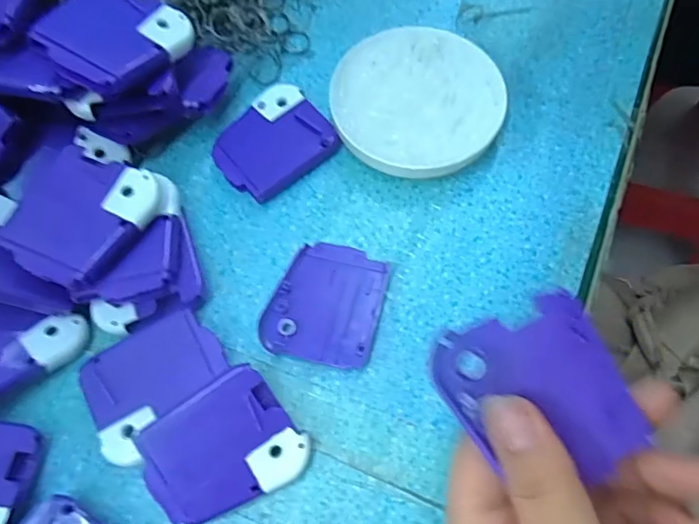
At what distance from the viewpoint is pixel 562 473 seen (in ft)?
0.524

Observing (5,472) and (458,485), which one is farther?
(5,472)

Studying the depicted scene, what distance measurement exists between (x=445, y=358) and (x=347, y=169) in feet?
0.474

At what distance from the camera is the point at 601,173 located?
29.2 centimetres

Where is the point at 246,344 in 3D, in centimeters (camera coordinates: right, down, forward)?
(-4.9, 3.9, 26.1)

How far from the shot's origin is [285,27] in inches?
13.21

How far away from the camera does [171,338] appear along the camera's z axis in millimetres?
250

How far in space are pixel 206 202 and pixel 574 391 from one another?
0.202 metres

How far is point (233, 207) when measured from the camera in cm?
29.0

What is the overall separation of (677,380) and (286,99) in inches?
11.81

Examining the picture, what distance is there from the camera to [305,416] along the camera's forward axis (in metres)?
0.247

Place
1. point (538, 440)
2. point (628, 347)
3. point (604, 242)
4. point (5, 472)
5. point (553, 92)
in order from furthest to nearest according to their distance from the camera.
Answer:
point (628, 347)
point (553, 92)
point (604, 242)
point (5, 472)
point (538, 440)

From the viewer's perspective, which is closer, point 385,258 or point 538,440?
point 538,440

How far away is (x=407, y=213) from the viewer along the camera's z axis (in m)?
0.285

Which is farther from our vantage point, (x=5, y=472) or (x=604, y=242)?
(x=604, y=242)

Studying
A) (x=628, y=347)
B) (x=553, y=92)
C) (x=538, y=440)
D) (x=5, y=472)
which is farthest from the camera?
(x=628, y=347)

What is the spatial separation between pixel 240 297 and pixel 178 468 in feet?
0.275

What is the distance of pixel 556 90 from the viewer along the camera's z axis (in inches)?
12.39

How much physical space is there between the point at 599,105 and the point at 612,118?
0.011m

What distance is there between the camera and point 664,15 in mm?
331

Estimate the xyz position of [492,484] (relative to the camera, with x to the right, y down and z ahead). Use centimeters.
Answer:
(4.6, 7.1, 17.5)

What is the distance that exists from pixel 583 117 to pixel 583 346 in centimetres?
17.8

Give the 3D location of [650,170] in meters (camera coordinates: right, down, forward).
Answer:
(0.642, -0.195, 1.166)
